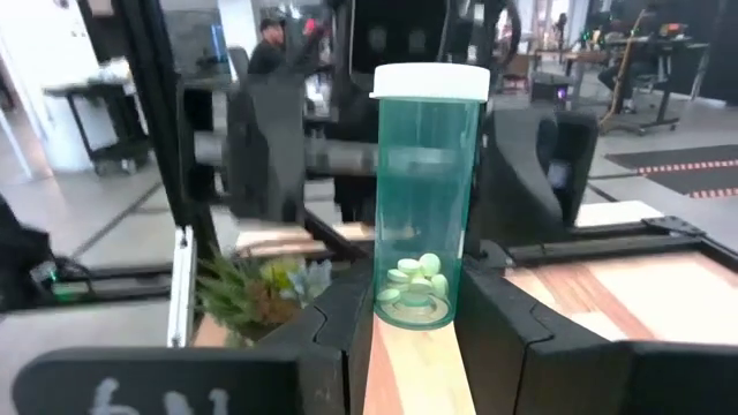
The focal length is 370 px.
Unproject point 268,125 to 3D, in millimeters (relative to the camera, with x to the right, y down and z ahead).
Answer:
(-38, -30, 134)

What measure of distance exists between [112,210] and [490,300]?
3.464m

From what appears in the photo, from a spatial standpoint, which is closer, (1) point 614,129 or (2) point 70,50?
(2) point 70,50

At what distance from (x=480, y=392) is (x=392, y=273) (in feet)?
0.110

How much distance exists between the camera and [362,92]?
0.575 feet

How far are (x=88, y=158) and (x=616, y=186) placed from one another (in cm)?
472.1

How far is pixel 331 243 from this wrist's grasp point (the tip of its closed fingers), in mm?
404

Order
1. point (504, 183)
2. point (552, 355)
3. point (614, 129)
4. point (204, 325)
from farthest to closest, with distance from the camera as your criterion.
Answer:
1. point (614, 129)
2. point (204, 325)
3. point (504, 183)
4. point (552, 355)

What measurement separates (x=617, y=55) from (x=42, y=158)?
607.7 centimetres

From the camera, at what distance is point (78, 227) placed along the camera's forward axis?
2.594 m

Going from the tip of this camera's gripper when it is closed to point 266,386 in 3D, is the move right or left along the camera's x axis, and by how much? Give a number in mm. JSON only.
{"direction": "left", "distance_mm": 21}

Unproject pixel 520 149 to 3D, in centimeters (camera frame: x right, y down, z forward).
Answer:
(5.5, -2.2, 13.9)

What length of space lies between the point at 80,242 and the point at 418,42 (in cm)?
297.4

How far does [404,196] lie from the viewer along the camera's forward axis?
9.0cm

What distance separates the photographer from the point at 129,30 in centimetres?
36.8

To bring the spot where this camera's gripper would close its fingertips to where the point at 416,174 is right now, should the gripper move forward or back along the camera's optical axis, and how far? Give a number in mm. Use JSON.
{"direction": "back", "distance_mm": 21}

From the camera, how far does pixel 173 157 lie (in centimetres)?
42.5

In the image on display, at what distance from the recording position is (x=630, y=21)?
3969 millimetres

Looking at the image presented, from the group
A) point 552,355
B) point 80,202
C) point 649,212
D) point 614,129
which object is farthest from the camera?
point 614,129

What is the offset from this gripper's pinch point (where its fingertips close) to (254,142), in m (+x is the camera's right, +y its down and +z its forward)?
(-0.055, -0.043, 0.028)

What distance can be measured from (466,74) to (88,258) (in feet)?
9.152

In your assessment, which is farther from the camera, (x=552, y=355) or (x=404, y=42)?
(x=404, y=42)

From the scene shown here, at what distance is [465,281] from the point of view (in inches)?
3.57

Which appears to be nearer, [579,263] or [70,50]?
[579,263]

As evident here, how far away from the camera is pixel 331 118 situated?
0.556ft

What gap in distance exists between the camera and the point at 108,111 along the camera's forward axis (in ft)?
11.222

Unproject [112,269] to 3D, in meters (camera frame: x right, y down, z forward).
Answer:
(-0.387, 0.089, 0.545)
